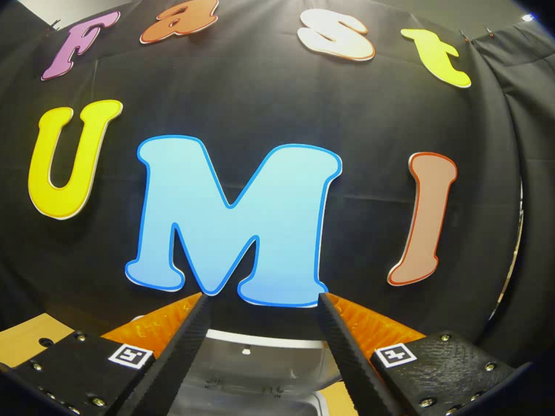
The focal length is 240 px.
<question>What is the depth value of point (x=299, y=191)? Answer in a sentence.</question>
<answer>Seen from the camera, point (x=299, y=191) lies at a depth of 34.8 cm.</answer>
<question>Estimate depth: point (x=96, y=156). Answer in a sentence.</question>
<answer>As far as I can tell, point (x=96, y=156) is 33.9 cm from the camera.</answer>
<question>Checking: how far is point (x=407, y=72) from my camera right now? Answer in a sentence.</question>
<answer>Point (x=407, y=72) sits 38.5 cm from the camera.</answer>
